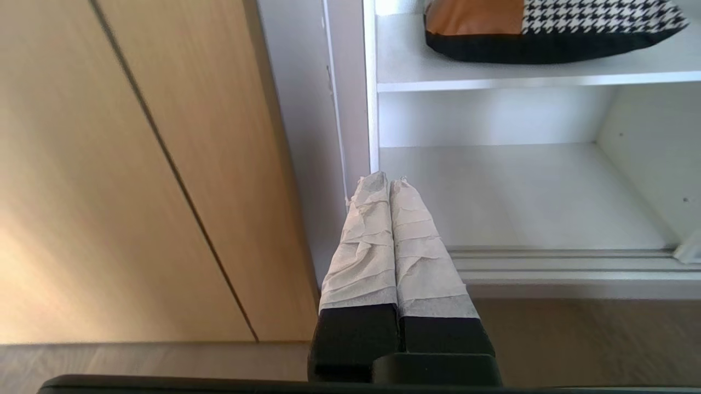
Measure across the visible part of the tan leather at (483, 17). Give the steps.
Physical size ≈ 16.7 cm
Opposite edges: (426, 17), (522, 17)
Size in the image = 522 - 426 = 96 px
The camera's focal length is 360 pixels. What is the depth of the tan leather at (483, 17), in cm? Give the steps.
Depth = focal length × physical size / size in the image = 360 × 16.7 / 96 = 62.6 cm
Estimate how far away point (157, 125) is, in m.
0.468
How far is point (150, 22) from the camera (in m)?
0.380
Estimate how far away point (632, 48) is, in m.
0.596
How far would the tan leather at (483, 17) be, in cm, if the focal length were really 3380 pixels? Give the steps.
Depth = focal length × physical size / size in the image = 3380 × 16.7 / 96 = 588.0 cm
